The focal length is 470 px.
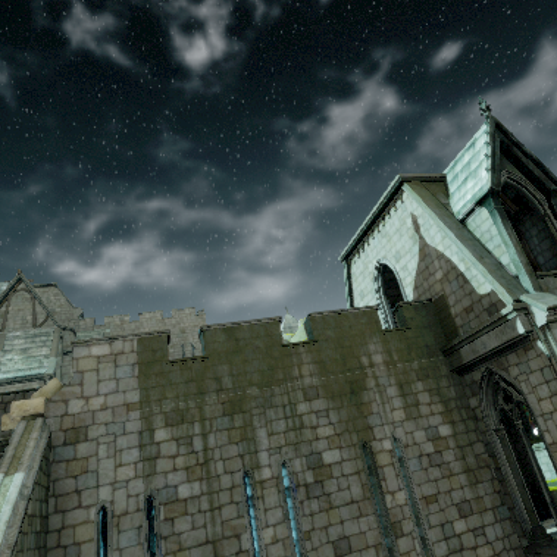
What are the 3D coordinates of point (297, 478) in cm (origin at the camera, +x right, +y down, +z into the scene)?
(57, 495, 1250)

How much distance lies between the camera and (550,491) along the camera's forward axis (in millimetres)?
20853

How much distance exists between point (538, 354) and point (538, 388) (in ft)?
2.85

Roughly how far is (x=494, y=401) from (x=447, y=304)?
311cm

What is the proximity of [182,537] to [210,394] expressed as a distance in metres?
3.11

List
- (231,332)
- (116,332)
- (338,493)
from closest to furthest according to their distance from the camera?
(338,493)
(231,332)
(116,332)

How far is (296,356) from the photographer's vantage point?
13.8 metres

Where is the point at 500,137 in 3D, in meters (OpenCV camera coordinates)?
(7.26, -4.60, 14.28)

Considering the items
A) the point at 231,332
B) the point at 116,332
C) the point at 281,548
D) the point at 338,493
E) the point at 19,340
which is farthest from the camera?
the point at 116,332

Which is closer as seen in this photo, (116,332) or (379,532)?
(379,532)

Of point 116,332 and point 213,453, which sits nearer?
point 213,453

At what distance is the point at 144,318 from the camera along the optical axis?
50.1 meters

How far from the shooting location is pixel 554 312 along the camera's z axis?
443 inches

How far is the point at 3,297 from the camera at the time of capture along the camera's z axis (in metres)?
44.8

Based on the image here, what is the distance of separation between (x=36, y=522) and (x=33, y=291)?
3973 centimetres

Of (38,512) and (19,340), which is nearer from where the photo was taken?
(38,512)

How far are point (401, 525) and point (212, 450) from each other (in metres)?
5.21

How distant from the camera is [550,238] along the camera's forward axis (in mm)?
13959

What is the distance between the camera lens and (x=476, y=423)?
14.2m

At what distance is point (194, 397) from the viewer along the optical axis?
1278 centimetres

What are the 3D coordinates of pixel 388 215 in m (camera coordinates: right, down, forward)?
(4.34, -2.50, 17.72)

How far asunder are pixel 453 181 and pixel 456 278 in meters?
3.88

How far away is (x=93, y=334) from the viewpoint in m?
47.7
